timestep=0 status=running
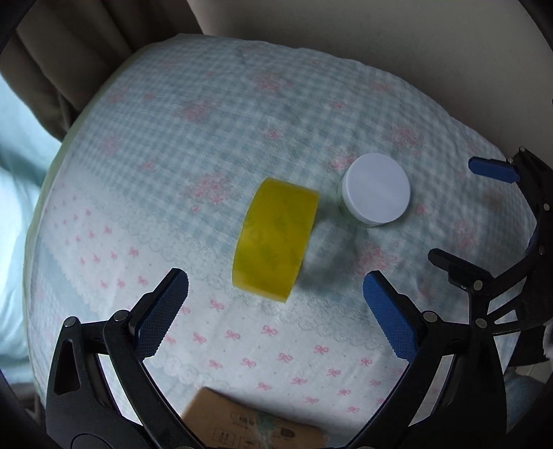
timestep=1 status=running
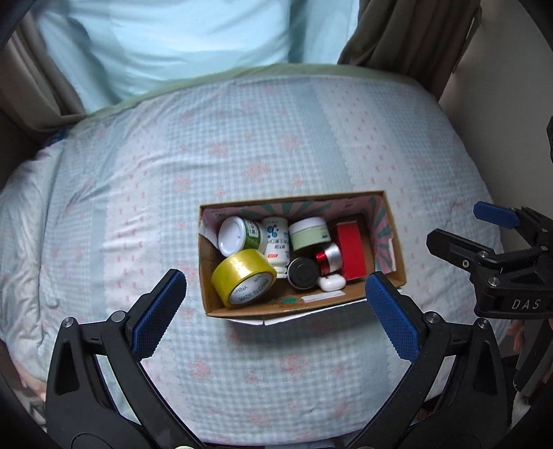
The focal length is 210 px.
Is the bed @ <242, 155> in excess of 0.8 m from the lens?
nope
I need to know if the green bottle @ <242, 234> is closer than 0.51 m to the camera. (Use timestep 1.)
yep
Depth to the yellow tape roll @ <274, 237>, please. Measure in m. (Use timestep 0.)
0.132 m
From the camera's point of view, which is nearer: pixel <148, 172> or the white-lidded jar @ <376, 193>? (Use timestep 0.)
the white-lidded jar @ <376, 193>
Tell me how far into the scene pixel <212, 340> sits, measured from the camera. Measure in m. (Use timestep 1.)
0.351 m
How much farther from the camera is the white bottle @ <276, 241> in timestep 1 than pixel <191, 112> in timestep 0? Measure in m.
0.117 m
